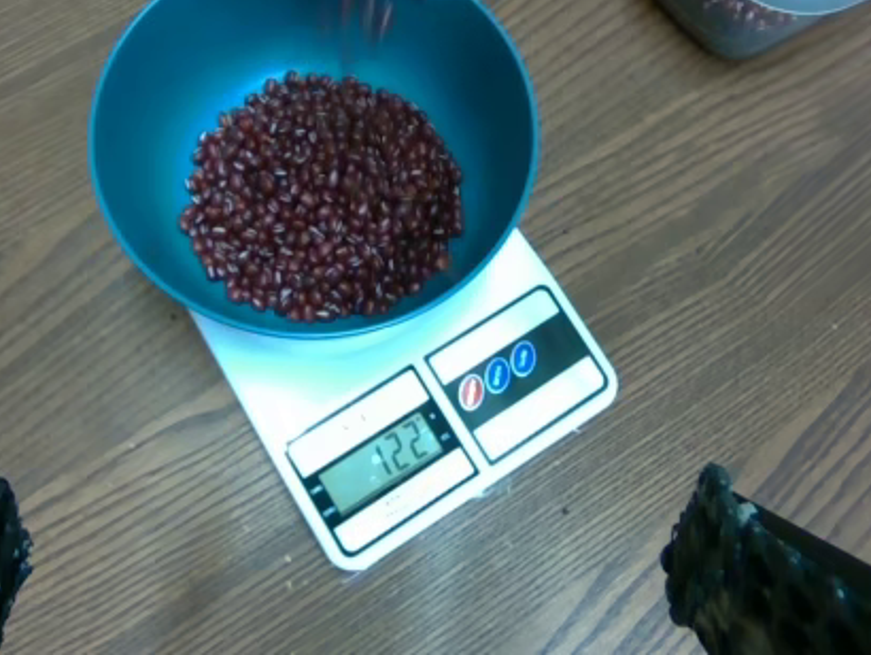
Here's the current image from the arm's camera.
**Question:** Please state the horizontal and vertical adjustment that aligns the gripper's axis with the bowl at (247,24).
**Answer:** left 0.051 m and up 0.037 m

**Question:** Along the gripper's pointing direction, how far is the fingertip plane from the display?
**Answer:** about 0.170 m

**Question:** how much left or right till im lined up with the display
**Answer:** right 0.019 m

